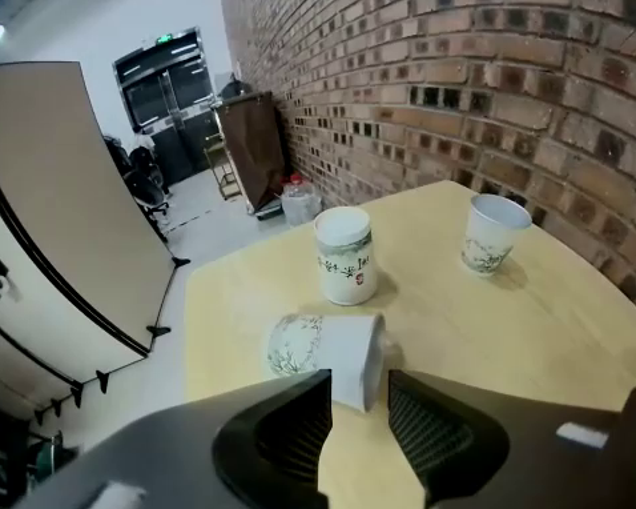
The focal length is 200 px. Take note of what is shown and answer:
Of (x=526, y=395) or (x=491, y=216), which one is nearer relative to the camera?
(x=526, y=395)

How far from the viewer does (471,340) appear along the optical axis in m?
0.152

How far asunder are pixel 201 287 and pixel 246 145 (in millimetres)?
1450

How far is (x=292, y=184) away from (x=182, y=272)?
120.6 centimetres

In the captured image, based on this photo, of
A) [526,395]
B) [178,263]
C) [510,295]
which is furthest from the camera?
[178,263]

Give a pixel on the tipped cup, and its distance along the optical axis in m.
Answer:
[316, 348], 0.125 m

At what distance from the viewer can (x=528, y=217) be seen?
0.149 metres

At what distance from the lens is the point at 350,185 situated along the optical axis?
3.169 ft

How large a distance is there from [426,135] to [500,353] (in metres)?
0.535

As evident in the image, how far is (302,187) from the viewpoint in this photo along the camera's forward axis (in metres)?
1.309

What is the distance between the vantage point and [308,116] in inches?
42.73

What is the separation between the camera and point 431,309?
0.190m

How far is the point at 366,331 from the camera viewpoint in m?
0.118

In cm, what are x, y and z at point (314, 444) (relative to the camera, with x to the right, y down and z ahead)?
(-0.6, 9.0, 7.3)

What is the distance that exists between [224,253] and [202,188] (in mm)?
2397

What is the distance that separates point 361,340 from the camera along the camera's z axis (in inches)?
4.48

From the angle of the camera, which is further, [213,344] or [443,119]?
[443,119]

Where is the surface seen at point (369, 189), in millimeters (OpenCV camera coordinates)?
(211, -279, 822)
